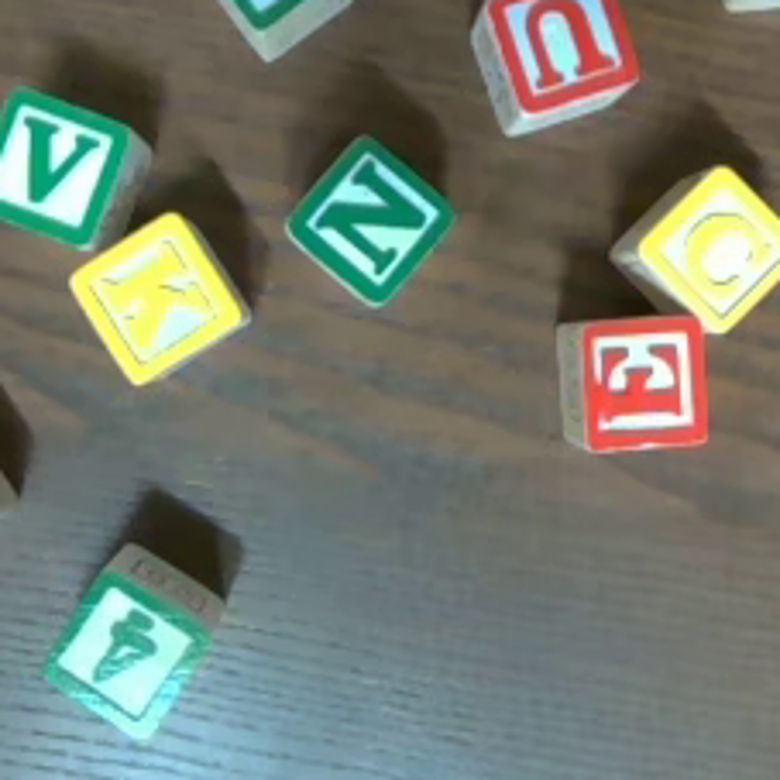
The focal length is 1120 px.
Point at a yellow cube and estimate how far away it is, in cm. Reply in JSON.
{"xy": [709, 252], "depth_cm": 26.3}
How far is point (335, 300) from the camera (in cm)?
28.9
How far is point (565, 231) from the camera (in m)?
0.291
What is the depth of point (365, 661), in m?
0.288
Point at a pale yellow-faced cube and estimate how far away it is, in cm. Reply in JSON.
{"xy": [159, 300], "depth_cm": 25.7}
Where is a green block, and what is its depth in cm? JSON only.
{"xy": [372, 218], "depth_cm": 25.9}
